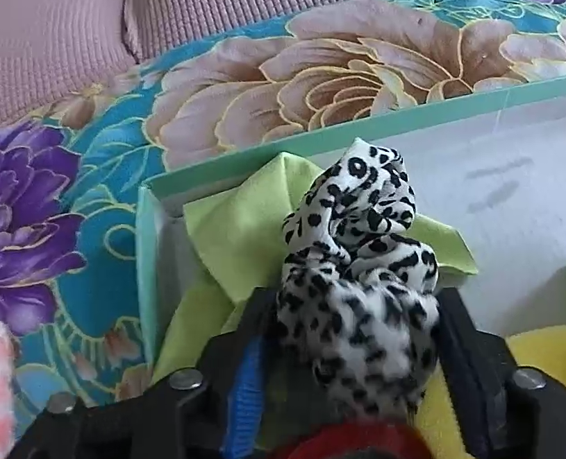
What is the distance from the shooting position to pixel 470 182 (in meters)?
0.17

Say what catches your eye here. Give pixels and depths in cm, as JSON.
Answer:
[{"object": "lime cloth", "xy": [230, 227], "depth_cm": 14.3}]

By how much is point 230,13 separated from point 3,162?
198mm

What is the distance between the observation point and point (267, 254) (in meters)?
0.14

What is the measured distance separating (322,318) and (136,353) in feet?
0.33

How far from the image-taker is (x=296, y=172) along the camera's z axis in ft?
0.53

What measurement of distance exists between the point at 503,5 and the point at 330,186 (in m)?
0.23

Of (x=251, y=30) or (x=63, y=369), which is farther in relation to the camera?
(x=251, y=30)

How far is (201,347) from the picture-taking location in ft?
0.42

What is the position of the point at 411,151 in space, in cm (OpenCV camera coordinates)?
(5.6, -3.4, 17.7)

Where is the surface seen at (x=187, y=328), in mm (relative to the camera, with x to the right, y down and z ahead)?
(-32, 32, 134)

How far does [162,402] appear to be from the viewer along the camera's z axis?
0.08 meters

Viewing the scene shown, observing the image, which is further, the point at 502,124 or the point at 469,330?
the point at 502,124

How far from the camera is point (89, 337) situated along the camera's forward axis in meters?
0.17

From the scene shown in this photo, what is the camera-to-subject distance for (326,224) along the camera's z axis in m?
0.12

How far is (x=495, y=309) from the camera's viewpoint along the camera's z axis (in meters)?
0.15

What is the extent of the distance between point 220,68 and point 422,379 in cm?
20.2

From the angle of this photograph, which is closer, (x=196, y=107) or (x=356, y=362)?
(x=356, y=362)
